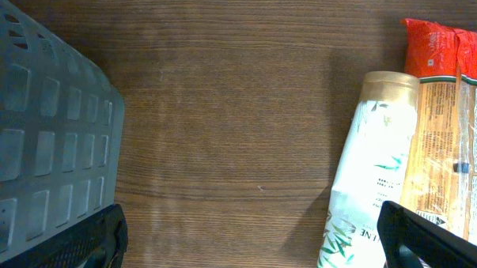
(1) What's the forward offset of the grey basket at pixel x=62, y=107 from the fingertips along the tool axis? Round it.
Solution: ~9 centimeters
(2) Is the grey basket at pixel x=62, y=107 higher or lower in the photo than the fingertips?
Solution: higher
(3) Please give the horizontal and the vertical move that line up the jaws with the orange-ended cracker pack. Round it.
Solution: 18 centimeters to the right, 3 centimeters up
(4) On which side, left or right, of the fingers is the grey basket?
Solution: left
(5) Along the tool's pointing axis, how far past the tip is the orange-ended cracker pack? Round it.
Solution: ~16 centimeters
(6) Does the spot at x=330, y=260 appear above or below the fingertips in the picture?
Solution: below
